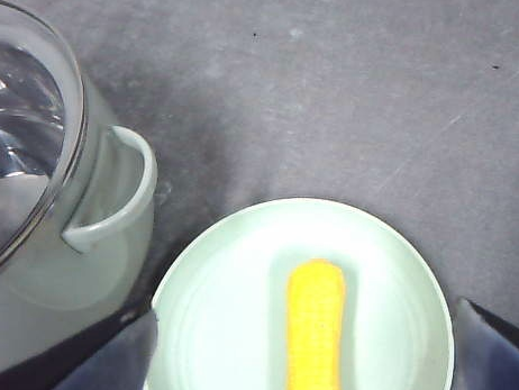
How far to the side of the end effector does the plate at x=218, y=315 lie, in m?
Left: 0.061 metres.
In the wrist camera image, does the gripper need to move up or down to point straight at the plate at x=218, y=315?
Down.
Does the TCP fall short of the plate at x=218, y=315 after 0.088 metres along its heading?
Yes.
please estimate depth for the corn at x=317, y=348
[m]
0.310 metres.
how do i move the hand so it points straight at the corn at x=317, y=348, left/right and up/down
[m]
Right: 0.008 metres, down: 0.118 metres.
